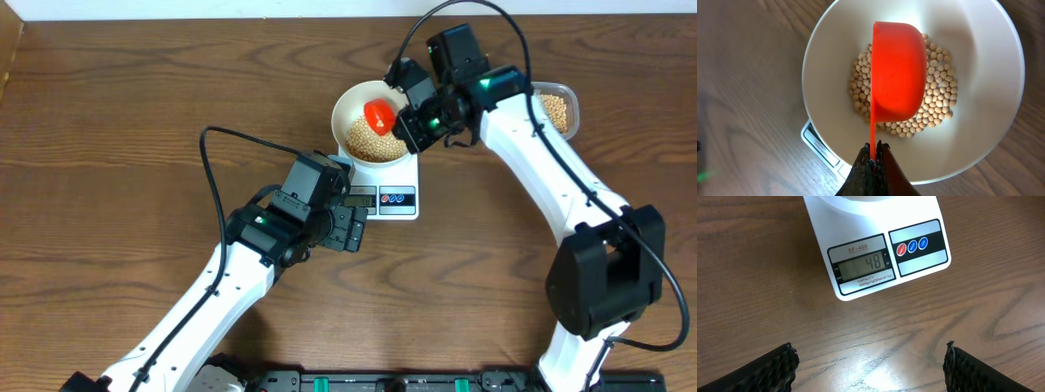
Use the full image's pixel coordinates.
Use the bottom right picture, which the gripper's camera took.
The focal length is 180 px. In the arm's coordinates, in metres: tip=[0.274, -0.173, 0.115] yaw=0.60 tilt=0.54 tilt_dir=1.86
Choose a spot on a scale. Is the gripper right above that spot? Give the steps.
Scale: pixel (860, 229)
Where the gripper would land: (853, 327)
Error right in the picture ≈ 0.004 m
Error up in the picture ≈ 0.112 m
Picture right, in the arm's axes = (cos(yaw), sin(yaw)) = (cos(0.60), sin(0.60)) = (0.825, 0.565)
Picture up, in the arm's axes = (-sin(yaw), cos(yaw)) = (-0.565, 0.825)
Move = error right × picture right + error up × picture up = 0.004 × (0.825, 0.565) + 0.112 × (-0.565, 0.825) = (-0.060, 0.095) m
Target = tip + move = (0.274, -0.173) + (-0.060, 0.095) = (0.214, -0.078) m
Length of the move = √((-0.060)² + 0.095²) = 0.112 m
Lined up (within 0.02 m)? 0.112 ≥ 0.02, so no
